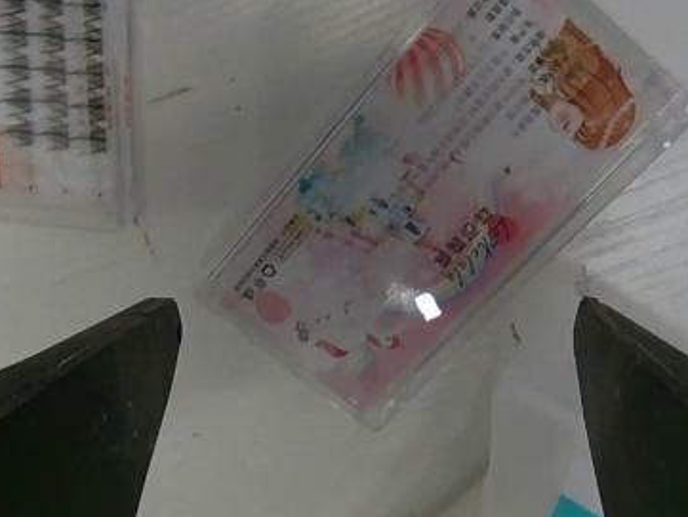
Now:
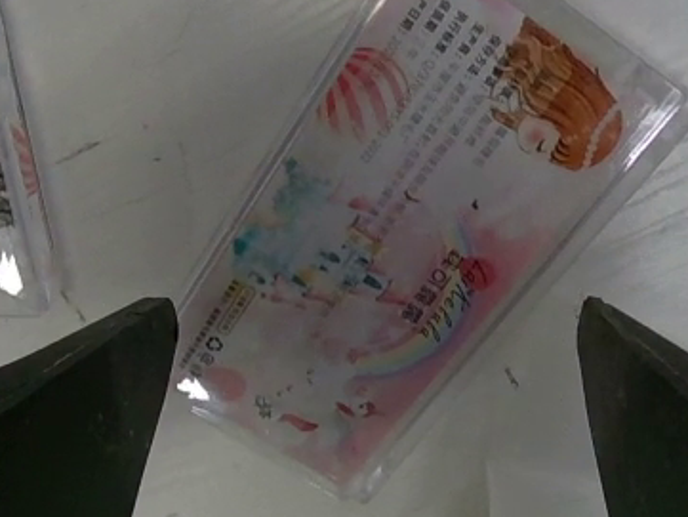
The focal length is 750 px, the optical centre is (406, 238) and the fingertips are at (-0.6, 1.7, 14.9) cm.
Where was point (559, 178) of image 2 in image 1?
[578, 154]
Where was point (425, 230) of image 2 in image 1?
[463, 187]
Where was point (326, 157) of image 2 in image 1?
[389, 117]
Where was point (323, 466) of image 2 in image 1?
[346, 391]
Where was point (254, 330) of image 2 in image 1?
[305, 261]
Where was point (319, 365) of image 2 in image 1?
[356, 297]
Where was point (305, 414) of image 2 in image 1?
[338, 342]
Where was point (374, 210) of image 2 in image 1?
[423, 166]
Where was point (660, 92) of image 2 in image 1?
[668, 93]
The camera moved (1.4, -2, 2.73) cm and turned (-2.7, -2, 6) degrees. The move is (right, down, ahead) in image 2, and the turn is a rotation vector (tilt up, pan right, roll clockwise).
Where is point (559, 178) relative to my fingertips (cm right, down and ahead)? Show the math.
In image 1: (578, 154)
Lens distortion: small
Without the rotation = (578, 154) rotated by (2.7, 2, -6) degrees = (595, 98)
Shift in y = 98 - 178 = -80 px
Pixels from centre = 98 - 238 = -140 px
Depth = (focal length * move down - pixels from centre * move ahead) / shift = (750 * (-2) - (-140) * 2.73) / (-80) = (-1500 - (-382.2)) / (-80) = -1117.8 / (-80) = 14.0 cm
Right of the camera = (x - centre x) * depth / focal length = (559 - 406) * 14.0 / 750 = 2.9 cm
Down from the camera = (y - centre y) * depth / focal length = (178 - 238) * 14.0 / 750 = -1.1 cm
From the fingertips = (right, down, depth) - fingertips = (2.9, -1.1, 14.0) - (-0.6, 1.7, 14.9) = (3.5, -2.8, -0.9) cm
Is that point where the fingertips would close? no
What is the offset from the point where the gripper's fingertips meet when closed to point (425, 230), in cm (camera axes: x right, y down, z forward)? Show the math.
In image 1: (463, 187)
Lens distortion: small
Without the rotation = (463, 187) rotated by (2.7, 2, -6) degrees = (482, 144)
Shift in y = 144 - 230 = -86 px
Pixels from centre = 144 - 238 = -94 px
Depth = (focal length * move down - pixels from centre * move ahead) / shift = (750 * (-2) - (-94) * 2.73) / (-86) = (-1500 - (-256.62)) / (-86) = -1243.38 / (-86) = 14.5 cm
Right of the camera = (x - centre x) * depth / focal length = (425 - 406) * 14.5 / 750 = 0.4 cm
Down from the camera = (y - centre y) * depth / focal length = (230 - 238) * 14.5 / 750 = -0.2 cm
From the fingertips = (right, down, depth) - fingertips = (0.4, -0.2, 14.5) - (-0.6, 1.7, 14.9) = (1.0, -1.9, -0.4) cm
Is that point where the fingertips would close? maybe
